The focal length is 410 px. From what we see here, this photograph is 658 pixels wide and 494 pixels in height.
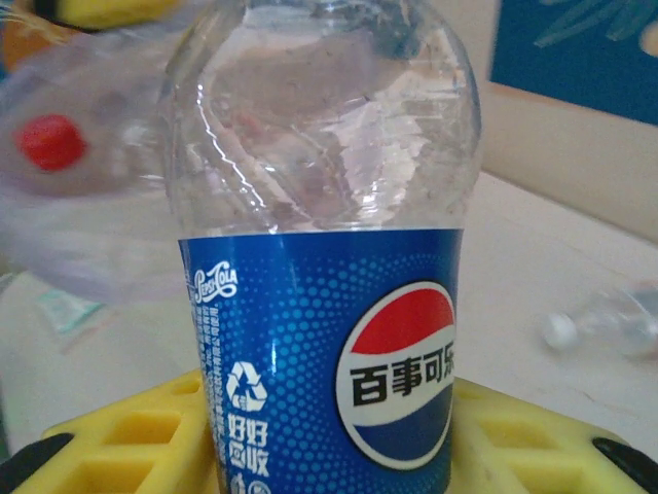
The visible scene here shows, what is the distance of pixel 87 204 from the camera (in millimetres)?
191

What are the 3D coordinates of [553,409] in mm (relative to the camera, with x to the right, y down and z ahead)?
(214, 153, 377)

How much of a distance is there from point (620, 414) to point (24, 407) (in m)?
0.62

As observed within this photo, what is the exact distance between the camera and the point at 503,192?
0.60 m

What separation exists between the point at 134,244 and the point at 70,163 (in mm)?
69

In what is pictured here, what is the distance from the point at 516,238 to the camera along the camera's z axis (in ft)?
1.75

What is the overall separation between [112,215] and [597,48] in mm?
528

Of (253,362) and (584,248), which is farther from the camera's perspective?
(584,248)

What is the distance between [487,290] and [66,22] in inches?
18.04

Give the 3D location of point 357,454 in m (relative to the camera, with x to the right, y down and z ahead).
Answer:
(0.004, 0.027, 0.053)

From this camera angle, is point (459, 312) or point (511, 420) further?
point (459, 312)

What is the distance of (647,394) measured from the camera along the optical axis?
1.227ft

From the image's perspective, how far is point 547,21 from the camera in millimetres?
477

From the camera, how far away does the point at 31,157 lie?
0.21 meters

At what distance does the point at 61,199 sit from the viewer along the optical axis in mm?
191

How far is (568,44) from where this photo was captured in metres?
0.47

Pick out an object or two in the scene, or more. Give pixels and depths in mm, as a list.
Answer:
- blue Pepsi label [329,359]: 52 mm

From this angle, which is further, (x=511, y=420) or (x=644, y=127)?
(x=644, y=127)
